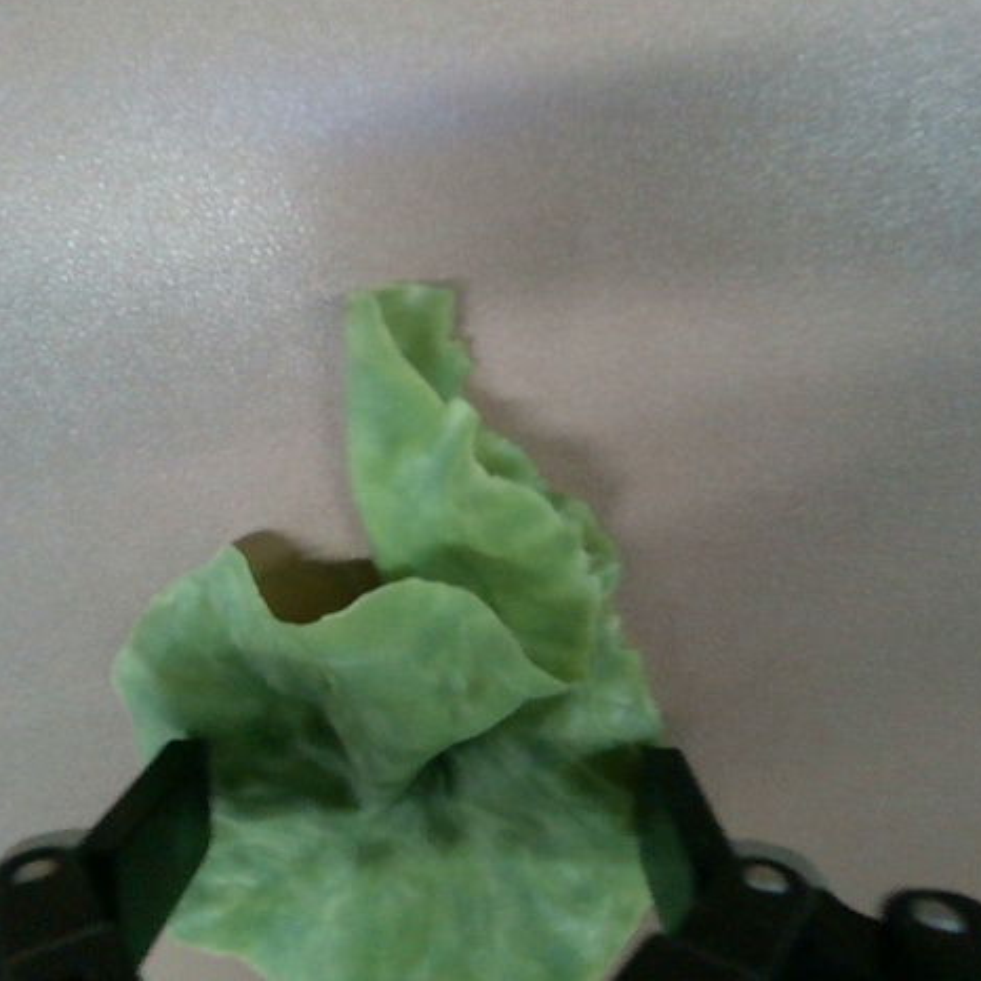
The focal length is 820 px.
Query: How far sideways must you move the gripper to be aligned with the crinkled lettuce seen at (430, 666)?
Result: right 0.004 m
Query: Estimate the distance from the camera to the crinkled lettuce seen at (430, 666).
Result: 0.122 m
